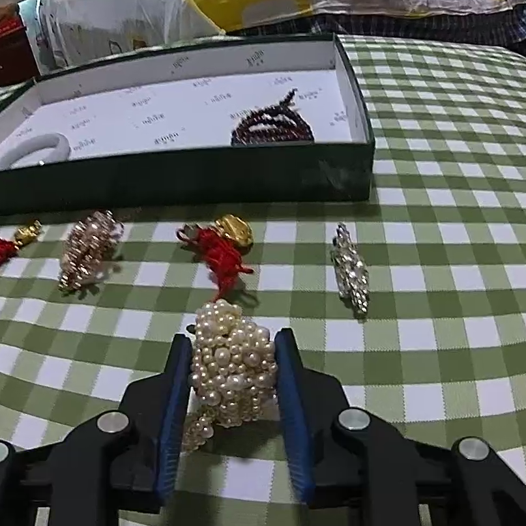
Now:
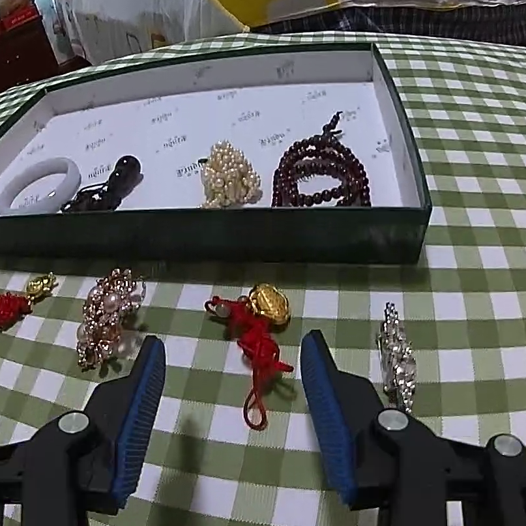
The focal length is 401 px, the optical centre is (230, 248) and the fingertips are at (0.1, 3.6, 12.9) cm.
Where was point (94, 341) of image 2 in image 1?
[75, 265]
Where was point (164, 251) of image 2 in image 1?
[141, 199]
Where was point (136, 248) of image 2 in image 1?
[116, 199]
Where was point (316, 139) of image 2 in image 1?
[271, 109]
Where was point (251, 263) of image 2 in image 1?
[219, 204]
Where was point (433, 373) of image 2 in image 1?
[386, 284]
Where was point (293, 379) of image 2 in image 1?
[255, 290]
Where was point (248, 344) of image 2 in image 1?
[213, 256]
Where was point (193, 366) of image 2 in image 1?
[164, 285]
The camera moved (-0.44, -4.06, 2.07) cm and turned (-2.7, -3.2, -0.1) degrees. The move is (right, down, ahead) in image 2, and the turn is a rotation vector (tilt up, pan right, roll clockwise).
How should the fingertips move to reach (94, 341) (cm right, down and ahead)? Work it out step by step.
Match in image 1: (75, 265)
Lens distortion: small
Corrected for the turn = (75, 265) rotated by (2.7, 3.2, 0.1) degrees = (100, 246)
Shift in y = 246 - 341 = -95 px
Pixels from centre = 246 - 248 = -2 px
Depth = (focal length * move down - pixels from centre * move ahead) / shift = (401 * (-4.06) - (-2) * 2.07) / (-95) = (-1628.06 - (-4.14)) / (-95) = -1623.92 / (-95) = 17.1 cm
Right of the camera ≈ -6.2 cm
Down from the camera ≈ 4.2 cm
Offset = (right, down, depth) - fingertips = (-6.2, 4.2, 17.1) - (0.1, 3.6, 12.9) = (-6.3, 0.6, 4.2) cm
Between the fingers? no
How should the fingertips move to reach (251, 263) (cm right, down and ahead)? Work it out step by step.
Match in image 1: (219, 204)
Lens distortion: small
Corrected for the turn = (219, 204) rotated by (2.7, 3.2, 0.1) degrees = (242, 185)
Shift in y = 185 - 263 = -78 px
Pixels from centre = 185 - 248 = -63 px
Depth = (focal length * move down - pixels from centre * move ahead) / shift = (401 * (-4.06) - (-63) * 2.07) / (-78) = (-1628.06 - (-130.41)) / (-78) = -1497.65 / (-78) = 19.2 cm
Right of the camera = (x - centre x) * depth / focal length = (251 - 230) * 19.2 / 401 = 1.0 cm
Down from the camera = (y - centre y) * depth / focal length = (263 - 248) * 19.2 / 401 = 0.7 cm
Offset = (right, down, depth) - fingertips = (1.0, 0.7, 19.2) - (0.1, 3.6, 12.9) = (0.9, -2.9, 6.3) cm
Between the fingers? no
